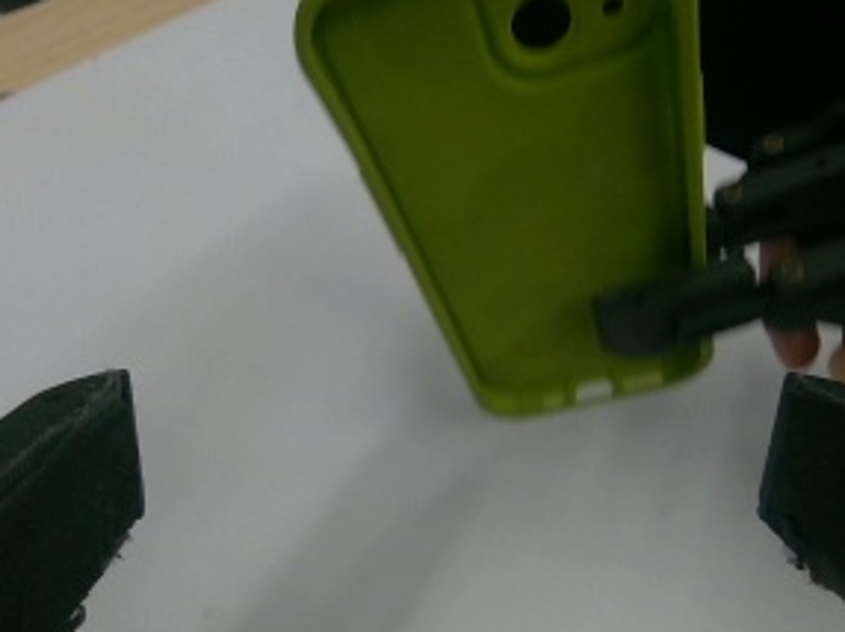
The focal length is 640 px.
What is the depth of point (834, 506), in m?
0.077
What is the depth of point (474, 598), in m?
0.214
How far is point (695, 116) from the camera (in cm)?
14.5
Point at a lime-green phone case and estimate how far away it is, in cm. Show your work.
Position in the image: (512, 104)
Edges: (380, 206), (702, 198)
Span in pixels = sqrt((702 - 380)**2 + (206 - 198)**2) = 322 px
Actual span ~ 8.0 cm
Distance = focal length * actual span / span in pixels = 640 * 8.0 / 322 = 15.9 cm
